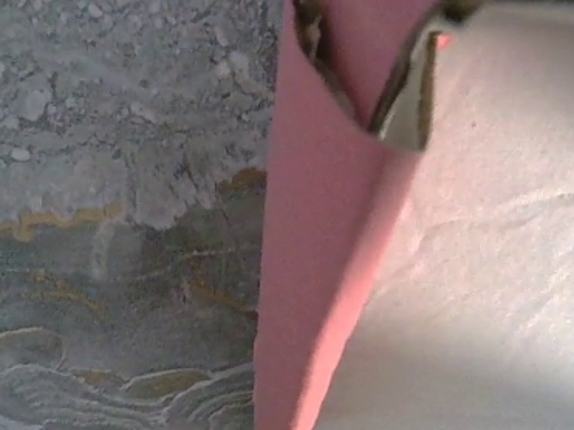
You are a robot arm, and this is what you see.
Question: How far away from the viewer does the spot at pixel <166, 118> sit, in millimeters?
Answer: 97 mm

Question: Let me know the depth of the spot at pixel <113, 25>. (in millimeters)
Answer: 93 mm

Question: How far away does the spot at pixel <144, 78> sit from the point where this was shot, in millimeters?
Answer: 95 mm

